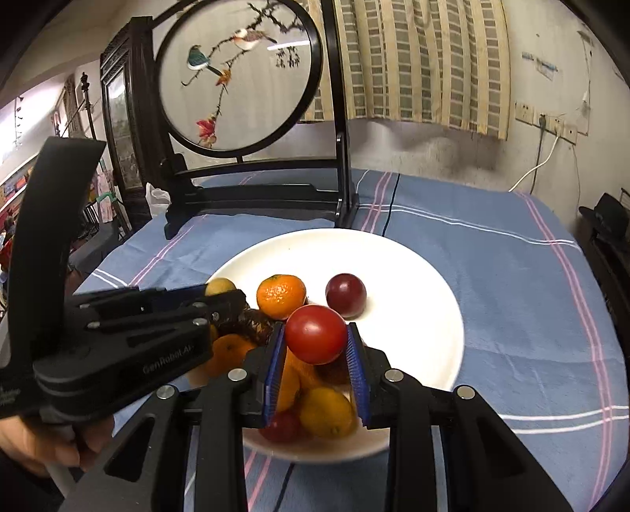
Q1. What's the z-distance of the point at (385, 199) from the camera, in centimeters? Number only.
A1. 41.9

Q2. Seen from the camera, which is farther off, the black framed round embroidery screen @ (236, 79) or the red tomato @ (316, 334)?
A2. black framed round embroidery screen

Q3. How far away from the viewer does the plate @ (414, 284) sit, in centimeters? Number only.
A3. 23.9

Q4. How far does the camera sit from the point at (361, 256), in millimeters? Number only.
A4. 281

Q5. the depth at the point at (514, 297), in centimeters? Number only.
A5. 22.1

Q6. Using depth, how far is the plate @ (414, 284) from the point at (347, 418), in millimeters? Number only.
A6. 157

